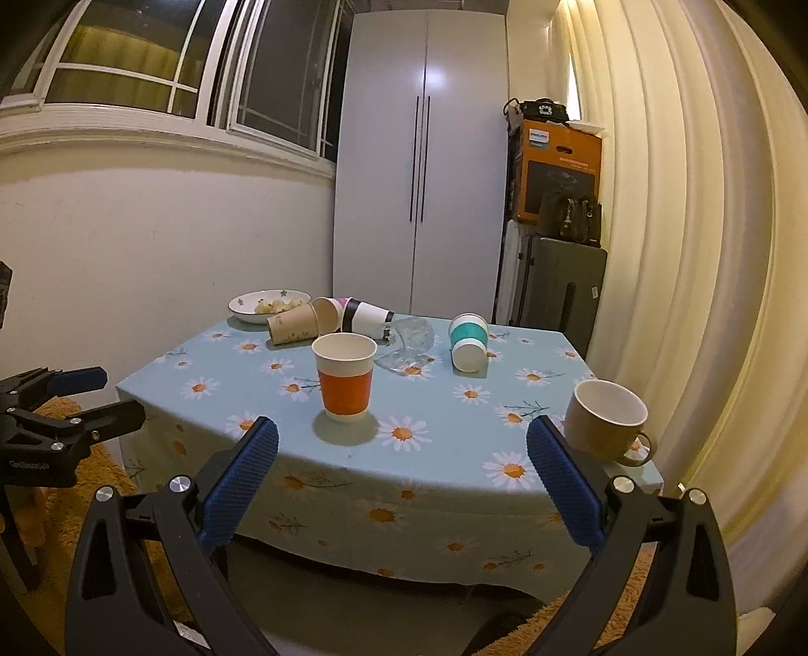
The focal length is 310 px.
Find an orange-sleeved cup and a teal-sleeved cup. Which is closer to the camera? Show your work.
Orange-sleeved cup: at (343, 388), depth ~ 33.4 cm
Teal-sleeved cup: at (469, 329), depth ~ 50.6 cm
Compare the depths: 33.4 < 50.6
Closer to the camera: orange-sleeved cup
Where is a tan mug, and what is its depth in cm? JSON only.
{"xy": [604, 420], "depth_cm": 25.7}
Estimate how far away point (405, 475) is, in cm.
28.5
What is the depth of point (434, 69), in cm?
134.4
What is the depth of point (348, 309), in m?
0.574
